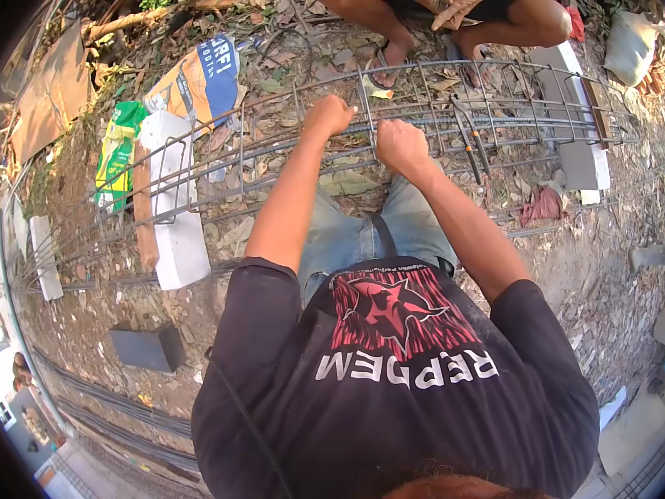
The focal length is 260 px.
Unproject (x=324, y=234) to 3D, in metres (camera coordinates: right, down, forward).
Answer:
(-0.018, -0.033, 0.574)

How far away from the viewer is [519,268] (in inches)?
11.22

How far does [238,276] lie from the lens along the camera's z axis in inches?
12.05

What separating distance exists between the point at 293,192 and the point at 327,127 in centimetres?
13.8

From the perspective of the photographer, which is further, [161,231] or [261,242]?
[161,231]

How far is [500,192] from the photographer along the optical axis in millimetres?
723

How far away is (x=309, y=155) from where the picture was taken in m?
0.388

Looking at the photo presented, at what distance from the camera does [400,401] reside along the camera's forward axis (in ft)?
0.548

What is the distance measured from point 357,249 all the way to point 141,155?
70.3 cm

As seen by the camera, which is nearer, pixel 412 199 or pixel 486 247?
pixel 486 247

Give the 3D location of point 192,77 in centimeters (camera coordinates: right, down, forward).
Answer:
(-53.6, -62.6, 68.2)

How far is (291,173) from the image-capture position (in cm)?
37.7

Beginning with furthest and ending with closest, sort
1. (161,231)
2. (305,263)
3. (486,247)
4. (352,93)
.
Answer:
1. (352,93)
2. (161,231)
3. (305,263)
4. (486,247)

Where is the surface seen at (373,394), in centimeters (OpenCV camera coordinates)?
(3.1, 11.6, 18.0)

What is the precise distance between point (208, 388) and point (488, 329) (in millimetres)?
292

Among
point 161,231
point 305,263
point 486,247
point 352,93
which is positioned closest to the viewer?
point 486,247

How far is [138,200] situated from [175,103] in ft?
1.445

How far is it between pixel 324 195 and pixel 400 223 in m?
0.237

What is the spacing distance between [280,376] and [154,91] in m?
1.131

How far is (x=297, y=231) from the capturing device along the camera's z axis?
14.30 inches

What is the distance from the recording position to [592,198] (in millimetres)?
643

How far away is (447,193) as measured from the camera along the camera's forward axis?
0.354 meters

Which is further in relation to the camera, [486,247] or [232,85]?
[232,85]
